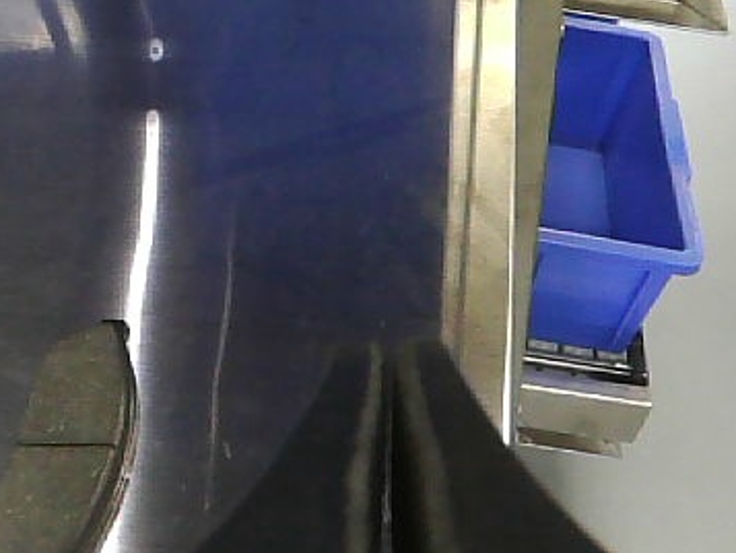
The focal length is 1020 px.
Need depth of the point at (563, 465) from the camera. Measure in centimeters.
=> Looks like 126.8cm.
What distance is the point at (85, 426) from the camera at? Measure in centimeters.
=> Estimated at 35.2cm.
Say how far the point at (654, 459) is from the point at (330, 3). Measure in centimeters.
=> roughly 89.7cm
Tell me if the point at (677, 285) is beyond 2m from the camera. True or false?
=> False.
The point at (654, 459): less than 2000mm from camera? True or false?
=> True.
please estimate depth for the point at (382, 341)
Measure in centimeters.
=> Somewhere near 38.6cm.
